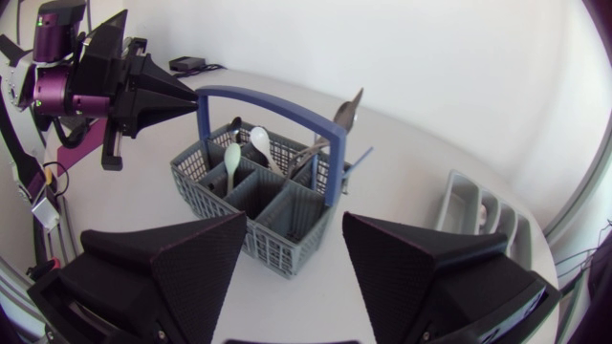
Question: Straight-line distance, point 435,114 to point 229,176, in cm? Roughly is fine. Answer in a sentence.
Answer: The distance from point 435,114 to point 229,176 is 65 centimeters.

Question: Find the difference in distance from the camera, point 189,40 versus point 174,106. Give it in cm. Roughly is fine. Answer in a sentence.
Answer: Along the optical axis, point 189,40 lies beyond point 174,106 by 89 centimeters.

Question: Which one is more distant from the lens: point 166,38 or point 461,216? Answer in a sentence.
Answer: From the camera's viewpoint, the farther of point 166,38 and point 461,216 is point 166,38.

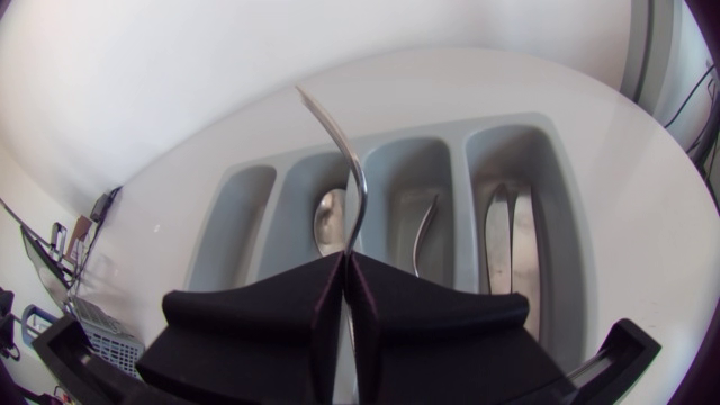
Question: Straight-line distance, point 320,169 to point 397,110, in cm? Roughly is fine. Answer in a sentence.
Answer: The distance from point 320,169 to point 397,110 is 13 centimeters.

Question: Which one is more distant from the lens: point 261,48 or point 203,249? Answer in a sentence.
Answer: From the camera's viewpoint, the farther of point 261,48 and point 203,249 is point 261,48.

